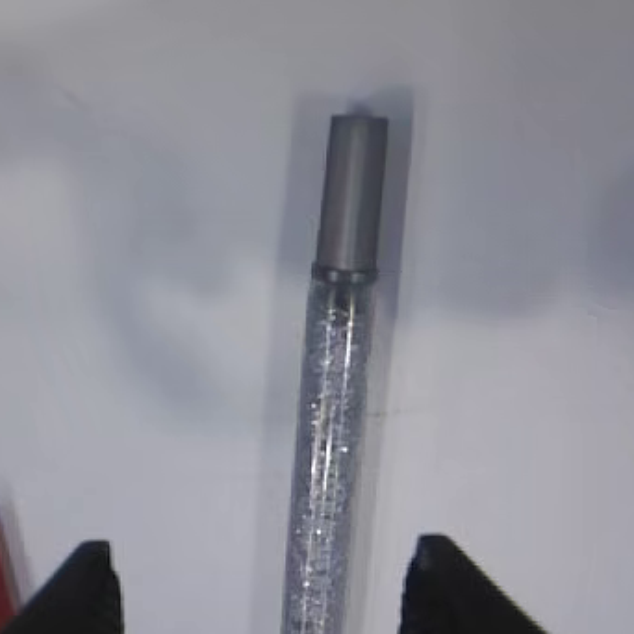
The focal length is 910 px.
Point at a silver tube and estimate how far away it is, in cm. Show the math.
Location: (338, 338)
Edge pixels: (298, 403), (365, 409)
Apparent size = √((365 - 298)² + (409 - 403)²) = 67 px
Actual size ≈ 1.4 cm
Depth = focal length · actual size / apparent size = 910 · 1.4 / 67 = 19.0 cm
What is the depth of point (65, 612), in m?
0.095
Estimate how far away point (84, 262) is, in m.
0.204
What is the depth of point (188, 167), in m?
0.194
